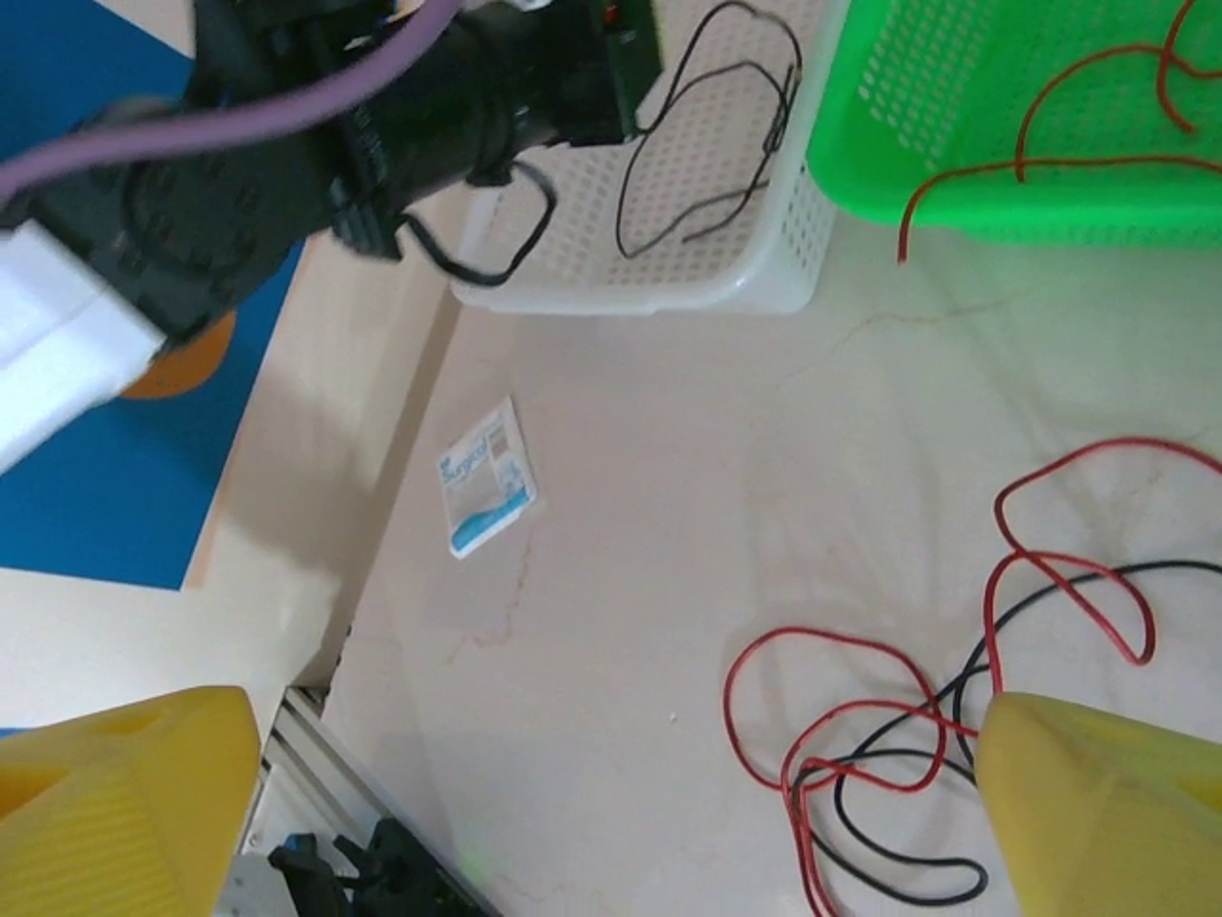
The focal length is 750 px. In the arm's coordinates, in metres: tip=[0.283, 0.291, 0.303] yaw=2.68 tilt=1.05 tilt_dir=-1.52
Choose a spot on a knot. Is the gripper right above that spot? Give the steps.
Knot: pixel (898, 755)
Where the gripper would land: (1089, 758)
Gap right in the image ≈ -0.076 m
Gap up in the image ≈ 0.002 m
Image right, in the arm's axes = (cos(yaw), sin(yaw)) = (cos(2.68), sin(2.68)) = (-0.895, 0.445)
Image up, in the arm's axes = (-sin(yaw), cos(yaw)) = (-0.445, -0.895)
Move = gap right · image right + gap up · image up = -0.076 · (-0.895, 0.445) + 0.002 · (-0.445, -0.895) = (0.067, -0.036) m
Target = tip + move = (0.283, 0.291) + (0.067, -0.036) = (0.350, 0.255) m
Distance to move = √(0.067² + (-0.036)²) = 0.076 m
Lined up (within 0.02 m)? 0.076 ≥ 0.02, so no
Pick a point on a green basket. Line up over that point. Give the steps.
Green basket: pixel (993, 115)
Where the gripper would land: (1089, 758)
Gap right in the image ≈ 0.025 m (as if seen from straight overhead; perspective puts the point's pixel left of the landing spot)
Gap up in the image ≈ 0.309 m
Image right, in the arm's axes = (cos(yaw), sin(yaw)) = (cos(2.68), sin(2.68)) = (-0.895, 0.445)
Image up, in the arm's axes = (-sin(yaw), cos(yaw)) = (-0.445, -0.895)
Move = gap right · image right + gap up · image up = 0.025 · (-0.895, 0.445) + 0.309 · (-0.445, -0.895) = (-0.160, -0.265) m
Target = tip + move = (0.283, 0.291) + (-0.160, -0.265) = (0.123, 0.026) m
Distance to move = √((-0.160)² + (-0.265)²) = 0.310 m
Lined up before the move (within 0.02 m)? 0.310 ≥ 0.02, so no
